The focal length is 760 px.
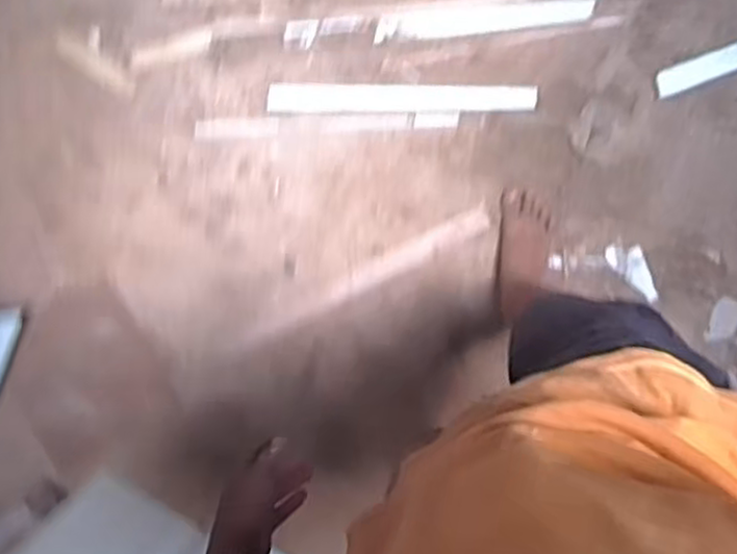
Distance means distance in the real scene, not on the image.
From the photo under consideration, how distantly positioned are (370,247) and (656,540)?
3.888 ft

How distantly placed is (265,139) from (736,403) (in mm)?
1084

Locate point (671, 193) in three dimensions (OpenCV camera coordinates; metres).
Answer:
(0.554, -0.153, 1.396)

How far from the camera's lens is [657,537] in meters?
0.302

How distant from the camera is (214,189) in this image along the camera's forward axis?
1.480 metres

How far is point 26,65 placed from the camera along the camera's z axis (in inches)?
59.64

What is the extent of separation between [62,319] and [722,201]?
1276 millimetres

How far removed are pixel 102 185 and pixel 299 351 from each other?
1.663ft

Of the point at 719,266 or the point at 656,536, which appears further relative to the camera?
the point at 719,266

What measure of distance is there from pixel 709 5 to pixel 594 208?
410 millimetres

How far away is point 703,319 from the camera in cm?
140.8

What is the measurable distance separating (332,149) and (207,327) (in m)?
0.425

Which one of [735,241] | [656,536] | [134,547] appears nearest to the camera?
[656,536]

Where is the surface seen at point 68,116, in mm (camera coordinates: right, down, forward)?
(-592, -317, 1507)

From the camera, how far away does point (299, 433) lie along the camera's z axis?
1.488m

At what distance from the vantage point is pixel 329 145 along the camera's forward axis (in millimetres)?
1466

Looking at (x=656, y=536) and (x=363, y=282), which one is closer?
(x=656, y=536)

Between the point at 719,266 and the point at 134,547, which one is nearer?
the point at 134,547

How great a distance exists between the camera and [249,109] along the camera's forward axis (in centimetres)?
147.1

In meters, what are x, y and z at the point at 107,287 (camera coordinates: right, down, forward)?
(-0.518, 0.022, 1.519)

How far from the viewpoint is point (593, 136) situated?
1405 millimetres

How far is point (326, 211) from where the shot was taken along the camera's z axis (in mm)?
1472

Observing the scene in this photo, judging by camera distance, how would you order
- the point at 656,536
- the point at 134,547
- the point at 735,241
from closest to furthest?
the point at 656,536
the point at 134,547
the point at 735,241
